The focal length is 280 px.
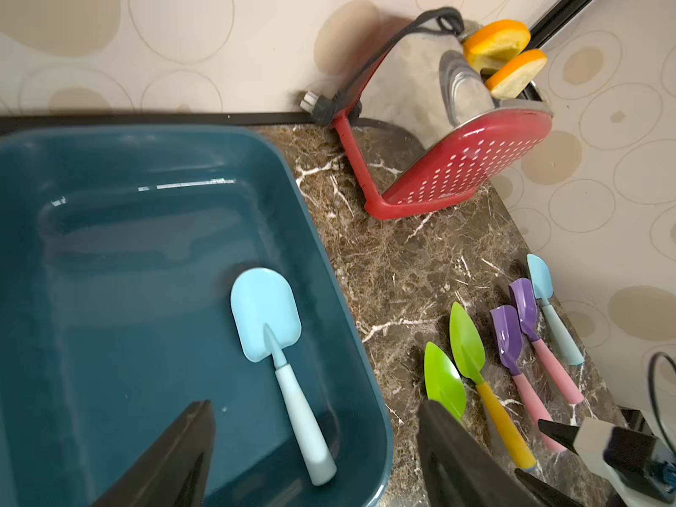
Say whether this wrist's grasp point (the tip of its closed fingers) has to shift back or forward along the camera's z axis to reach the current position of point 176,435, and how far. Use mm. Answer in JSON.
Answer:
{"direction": "back", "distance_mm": 23}

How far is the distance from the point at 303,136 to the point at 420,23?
7.75 inches

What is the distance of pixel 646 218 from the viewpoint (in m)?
0.576

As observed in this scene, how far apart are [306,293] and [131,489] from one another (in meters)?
0.259

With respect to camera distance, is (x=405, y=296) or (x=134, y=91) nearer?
(x=134, y=91)

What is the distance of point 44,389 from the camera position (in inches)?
7.67

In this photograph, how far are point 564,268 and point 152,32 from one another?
0.848 meters

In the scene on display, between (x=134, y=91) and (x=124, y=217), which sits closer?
(x=124, y=217)

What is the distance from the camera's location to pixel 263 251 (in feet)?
1.084

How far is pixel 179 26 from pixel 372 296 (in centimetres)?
37.3

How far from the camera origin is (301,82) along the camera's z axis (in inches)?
17.32

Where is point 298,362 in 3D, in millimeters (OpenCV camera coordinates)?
(-44, 111, 306)

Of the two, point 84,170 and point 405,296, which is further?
point 405,296

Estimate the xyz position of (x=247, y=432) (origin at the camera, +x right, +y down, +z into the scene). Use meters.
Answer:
(-0.086, 0.158, 0.261)

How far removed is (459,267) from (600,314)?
392 mm

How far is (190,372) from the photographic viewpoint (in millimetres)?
254

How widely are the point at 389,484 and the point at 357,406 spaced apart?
11.5 centimetres

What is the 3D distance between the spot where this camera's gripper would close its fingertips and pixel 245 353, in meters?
0.201

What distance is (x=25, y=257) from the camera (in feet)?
0.698

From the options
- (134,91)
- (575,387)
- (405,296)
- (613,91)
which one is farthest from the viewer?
(613,91)

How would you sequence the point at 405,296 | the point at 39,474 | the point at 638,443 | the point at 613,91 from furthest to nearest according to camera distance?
the point at 613,91 → the point at 405,296 → the point at 638,443 → the point at 39,474

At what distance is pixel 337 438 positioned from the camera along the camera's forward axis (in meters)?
0.292

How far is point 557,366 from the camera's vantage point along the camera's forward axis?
51.8 cm

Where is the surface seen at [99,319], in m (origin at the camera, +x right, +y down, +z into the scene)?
(-0.210, 0.054, 0.231)

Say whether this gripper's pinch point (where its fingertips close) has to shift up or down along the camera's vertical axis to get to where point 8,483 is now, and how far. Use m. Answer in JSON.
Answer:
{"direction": "down", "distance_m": 0.069}

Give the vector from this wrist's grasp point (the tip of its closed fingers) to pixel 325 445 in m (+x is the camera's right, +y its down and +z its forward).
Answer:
(-0.005, 0.122, 0.177)

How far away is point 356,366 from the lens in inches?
10.90
